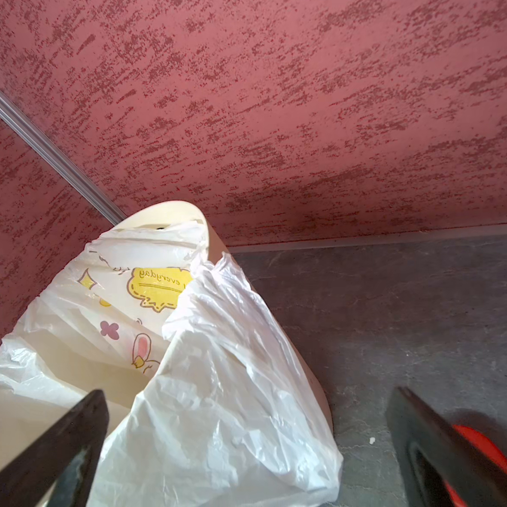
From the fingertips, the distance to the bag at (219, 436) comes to 3.3 in.
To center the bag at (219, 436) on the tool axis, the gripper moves 0.6 in to the left and 2.9 in down.
